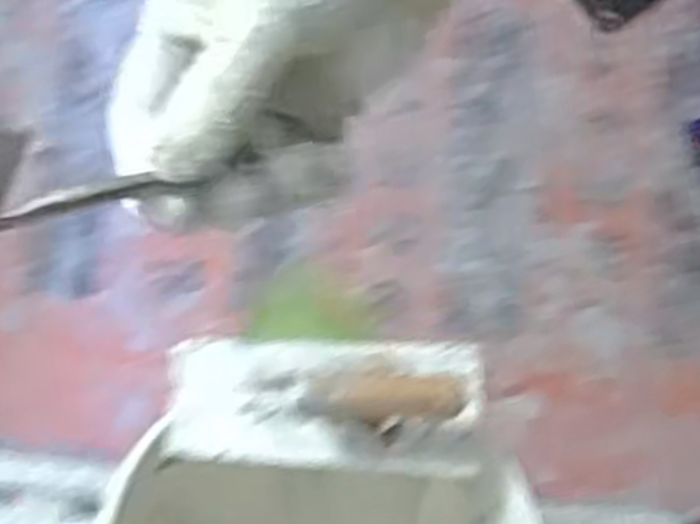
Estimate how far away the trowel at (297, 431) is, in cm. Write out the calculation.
Opposite edges: (168, 404), (483, 410)
True size ~ 20.9 cm
Size in the image = sqrt((483 - 168)**2 + (410 - 404)**2) = 315 px
Focal length ~ 1180 px
Depth = focal length * true size / size in the image = 1180 * 20.9 / 315 = 78.3 cm
